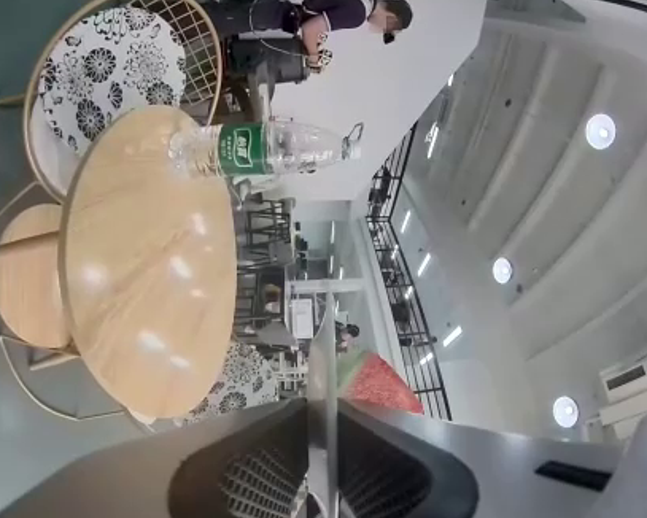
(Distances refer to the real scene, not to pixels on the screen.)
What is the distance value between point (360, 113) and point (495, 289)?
16.095ft

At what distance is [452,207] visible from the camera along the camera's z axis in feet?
20.930

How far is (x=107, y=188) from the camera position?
216mm

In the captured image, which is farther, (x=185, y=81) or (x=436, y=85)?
(x=436, y=85)

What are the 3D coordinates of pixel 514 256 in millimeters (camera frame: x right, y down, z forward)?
(4297, -131, 4634)

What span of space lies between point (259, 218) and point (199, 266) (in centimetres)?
364.6

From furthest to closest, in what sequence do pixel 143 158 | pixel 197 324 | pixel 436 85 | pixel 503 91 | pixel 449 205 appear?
pixel 449 205, pixel 503 91, pixel 436 85, pixel 197 324, pixel 143 158

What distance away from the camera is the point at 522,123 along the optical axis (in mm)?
3781

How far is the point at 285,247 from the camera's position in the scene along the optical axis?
354.1 centimetres

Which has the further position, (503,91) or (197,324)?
(503,91)

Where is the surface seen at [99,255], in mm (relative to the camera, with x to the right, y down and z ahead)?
(-244, -10, 206)

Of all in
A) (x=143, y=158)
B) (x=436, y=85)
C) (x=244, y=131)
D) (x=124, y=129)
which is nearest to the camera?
(x=124, y=129)

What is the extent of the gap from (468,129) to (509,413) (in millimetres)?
6478

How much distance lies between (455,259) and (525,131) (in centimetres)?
330.9

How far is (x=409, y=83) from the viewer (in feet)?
9.915

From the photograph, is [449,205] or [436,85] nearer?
[436,85]

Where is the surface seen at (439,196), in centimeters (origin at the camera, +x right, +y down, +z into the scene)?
(338.1, -187.9, 662.1)

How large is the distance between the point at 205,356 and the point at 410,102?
4175mm

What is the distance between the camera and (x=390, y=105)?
330.0cm

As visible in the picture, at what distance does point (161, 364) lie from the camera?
1.021 feet

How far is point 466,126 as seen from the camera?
16.728 ft

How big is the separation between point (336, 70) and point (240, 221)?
2513mm

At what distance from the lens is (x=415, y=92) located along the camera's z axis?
3155mm
